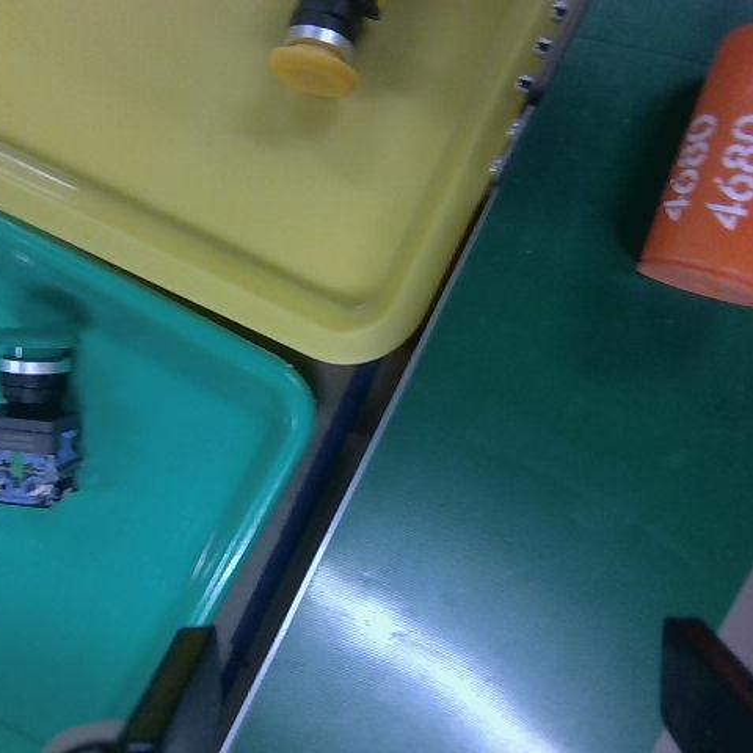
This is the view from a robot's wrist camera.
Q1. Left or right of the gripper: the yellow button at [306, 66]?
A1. Left.

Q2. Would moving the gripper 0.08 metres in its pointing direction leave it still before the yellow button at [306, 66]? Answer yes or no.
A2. Yes.

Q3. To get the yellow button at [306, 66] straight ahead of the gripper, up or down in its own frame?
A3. Up.

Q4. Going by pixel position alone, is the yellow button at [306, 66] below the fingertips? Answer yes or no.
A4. No.

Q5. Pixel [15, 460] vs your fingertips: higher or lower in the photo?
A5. Higher.

